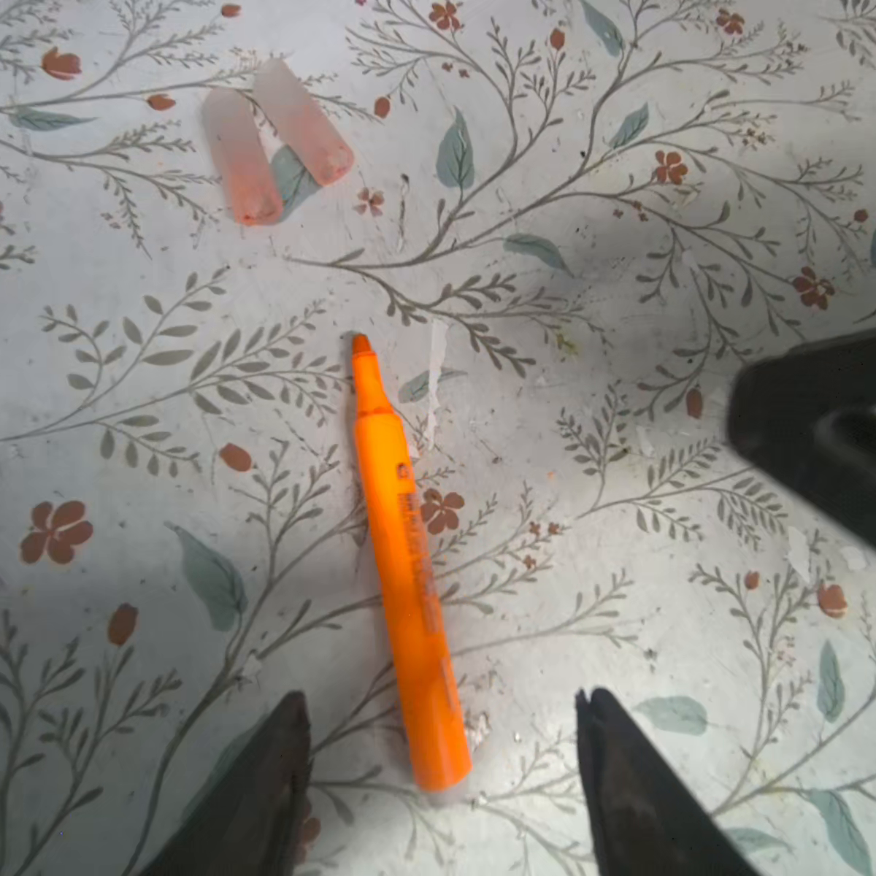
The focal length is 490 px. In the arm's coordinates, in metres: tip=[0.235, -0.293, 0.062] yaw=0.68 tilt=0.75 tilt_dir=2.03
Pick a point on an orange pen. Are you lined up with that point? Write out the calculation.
Orange pen: at (431, 709)
Spot straight below the gripper: (411, 682)
Error right in the image ≈ 0.006 m
Error up in the image ≈ -0.006 m
Image right, in the arm's axes = (cos(yaw), sin(yaw)) = (cos(0.68), sin(0.68)) = (0.778, 0.629)
Image up, in the arm's axes = (-sin(yaw), cos(yaw)) = (-0.629, 0.778)
Move = error right × image right + error up × image up = 0.006 × (0.778, 0.629) + (-0.006) × (-0.629, 0.778) = (0.008, -0.001) m
Goal = tip + move = (0.235, -0.293) + (0.008, -0.001) = (0.243, -0.294) m
Distance to move = √(0.008² + (-0.001)²) = 0.008 m
Lined up (within 0.02 m)? 0.008 < 0.02, so yes
